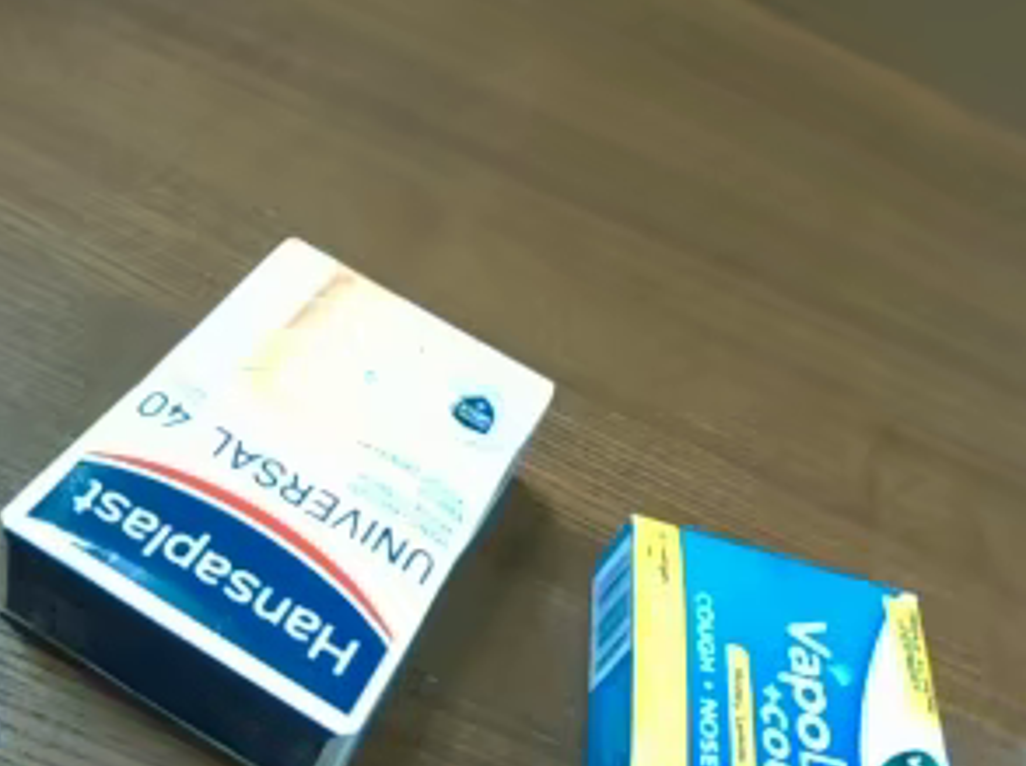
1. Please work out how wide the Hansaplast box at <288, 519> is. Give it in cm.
I'd estimate 7.7 centimeters.
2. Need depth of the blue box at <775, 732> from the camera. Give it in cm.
Approximately 24.6 centimeters.
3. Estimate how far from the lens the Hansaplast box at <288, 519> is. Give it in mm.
Roughly 232 millimeters.
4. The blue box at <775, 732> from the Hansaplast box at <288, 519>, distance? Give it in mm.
It comes to 115 millimeters.
